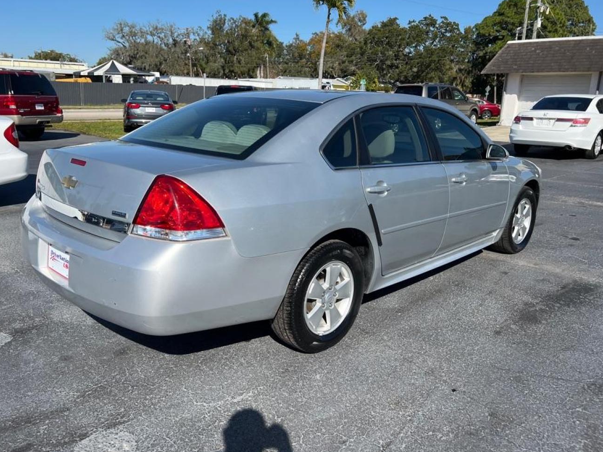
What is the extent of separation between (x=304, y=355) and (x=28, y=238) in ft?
6.17

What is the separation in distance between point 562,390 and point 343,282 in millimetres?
1373

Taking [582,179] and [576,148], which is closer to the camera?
[582,179]

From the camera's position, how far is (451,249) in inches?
180

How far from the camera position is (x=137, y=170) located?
2.88m

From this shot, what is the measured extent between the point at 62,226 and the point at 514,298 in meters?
3.44

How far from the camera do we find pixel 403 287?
15.4 feet

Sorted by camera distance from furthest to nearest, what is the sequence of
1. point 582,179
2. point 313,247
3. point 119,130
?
point 119,130 > point 582,179 > point 313,247

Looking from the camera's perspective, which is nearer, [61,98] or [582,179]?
[582,179]

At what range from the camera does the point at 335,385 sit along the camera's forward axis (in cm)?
311

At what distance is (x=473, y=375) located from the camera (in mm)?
3277

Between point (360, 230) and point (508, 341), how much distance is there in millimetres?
1284

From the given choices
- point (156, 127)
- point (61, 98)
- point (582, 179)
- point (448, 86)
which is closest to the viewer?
point (156, 127)

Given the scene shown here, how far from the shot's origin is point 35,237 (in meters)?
3.36

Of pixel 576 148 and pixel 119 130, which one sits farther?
pixel 119 130

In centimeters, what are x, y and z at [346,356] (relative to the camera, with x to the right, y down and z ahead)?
(28, 81, 346)

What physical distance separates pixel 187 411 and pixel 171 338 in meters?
0.88

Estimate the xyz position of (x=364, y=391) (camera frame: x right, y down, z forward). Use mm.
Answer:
(348, 911, 3069)

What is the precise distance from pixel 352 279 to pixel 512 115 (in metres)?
24.7

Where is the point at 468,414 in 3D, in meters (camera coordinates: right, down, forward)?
(0.87, 0.97, 2.89)

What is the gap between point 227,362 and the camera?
3330 mm

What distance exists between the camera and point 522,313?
4223 mm

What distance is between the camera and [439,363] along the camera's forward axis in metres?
3.41
